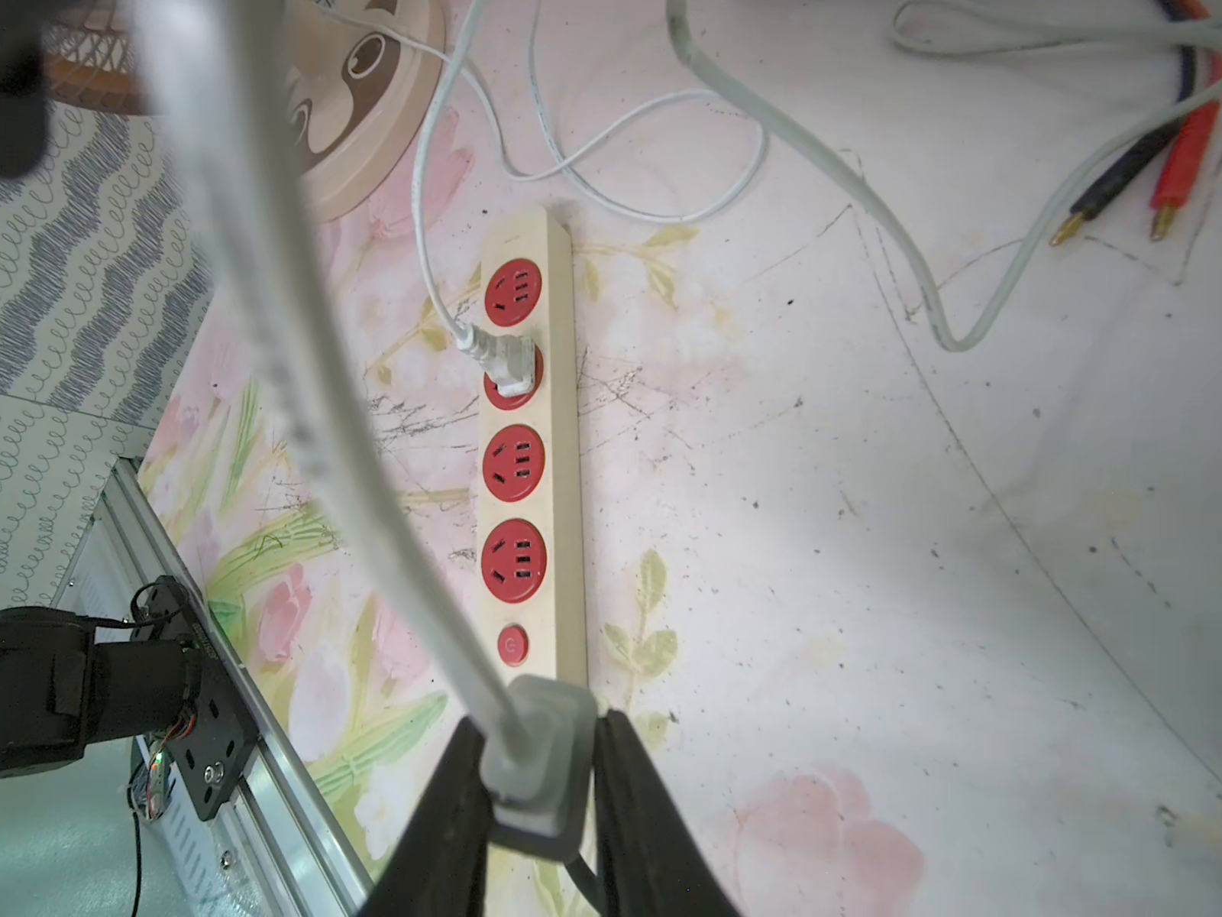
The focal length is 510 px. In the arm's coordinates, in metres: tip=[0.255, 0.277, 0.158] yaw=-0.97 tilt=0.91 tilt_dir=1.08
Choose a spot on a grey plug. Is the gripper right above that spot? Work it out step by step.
Grey plug: pixel (537, 755)
Going straight down, the gripper lands at: (716, 678)
Error right in the image ≈ 0.010 m, ignoring height (the point only appears left of the landing spot because of the viewpoint)
Error up in the image ≈ 0.002 m
Image right, in the arm's axes = (cos(yaw), sin(yaw)) = (cos(-0.97), sin(-0.97)) = (0.565, -0.825)
Image up, in the arm's axes = (-sin(yaw), cos(yaw)) = (0.825, 0.565)
Move = error right × image right + error up × image up = 0.010 × (0.565, -0.825) + 0.002 × (0.825, 0.565) = (0.007, -0.007) m
Target = tip + move = (0.255, 0.277) + (0.007, -0.007) = (0.262, 0.270) m
Length of the move = √(0.007² + (-0.007)²) = 0.010 m
Lined up (within 0.02 m)? 0.010 < 0.02, so yes
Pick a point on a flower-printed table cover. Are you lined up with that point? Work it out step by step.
Flower-printed table cover: pixel (842, 556)
Going straight down, the gripper lands at: (716, 678)
Error right in the image ≈ 0.053 m
Error up in the image ≈ 0.044 m
Image right, in the arm's axes = (cos(yaw), sin(yaw)) = (cos(-0.97), sin(-0.97)) = (0.565, -0.825)
Image up, in the arm's axes = (-sin(yaw), cos(yaw)) = (0.825, 0.565)
Move = error right × image right + error up × image up = 0.053 × (0.565, -0.825) + 0.044 × (0.825, 0.565) = (0.066, -0.019) m
Target = tip + move = (0.255, 0.277) + (0.066, -0.019) = (0.321, 0.258) m
Length of the move = √(0.066² + (-0.019)²) = 0.069 m
Lined up (within 0.02 m)? 0.069 ≥ 0.02, so no
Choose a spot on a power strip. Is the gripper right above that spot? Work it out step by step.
Power strip: pixel (565, 476)
Going straight down, the gripper lands at: (716, 678)
Error right in the image ≈ -0.060 m
Error up in the image ≈ 0.085 m
Image right, in the arm's axes = (cos(yaw), sin(yaw)) = (cos(-0.97), sin(-0.97)) = (0.565, -0.825)
Image up, in the arm's axes = (-sin(yaw), cos(yaw)) = (0.825, 0.565)
Move = error right × image right + error up × image up = -0.060 × (0.565, -0.825) + 0.085 × (0.825, 0.565) = (0.036, 0.098) m
Target = tip + move = (0.255, 0.277) + (0.036, 0.098) = (0.291, 0.375) m
Length of the move = √(0.036² + 0.098²) = 0.104 m
Lined up (within 0.02 m)? 0.104 ≥ 0.02, so no
